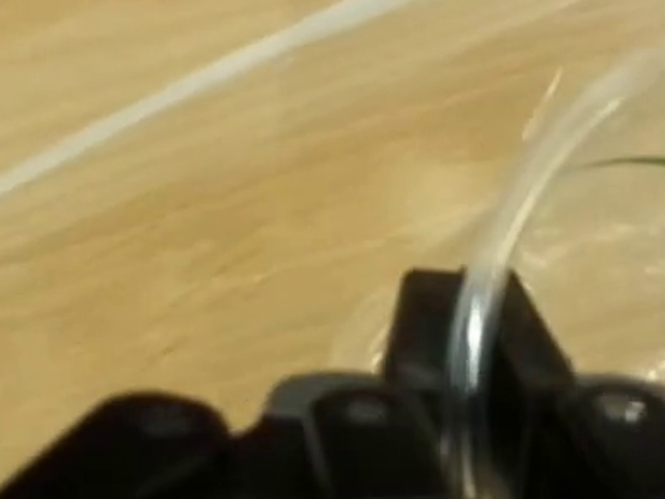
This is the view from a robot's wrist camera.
Q1. Give the 3D distance separating the surface at column 592, row 342 and the surface at column 134, row 244.
A1. approximately 11.3 cm

Q2. What is the distance between the camera and the surface at column 86, row 492?
A2. approximately 11.3 cm

Q3. Depth-wise, which is further back, the surface at column 592, row 342 or the surface at column 477, row 391?
A3. the surface at column 592, row 342

Q4. Work out how far the surface at column 482, row 23 is from the camera's viewpoint.
A4. approximately 29.5 cm

Q5. Depth reading at the surface at column 432, row 146?
A5. approximately 29.7 cm

Q6. Depth estimate for the surface at column 134, row 244, please.
A6. approximately 29.0 cm

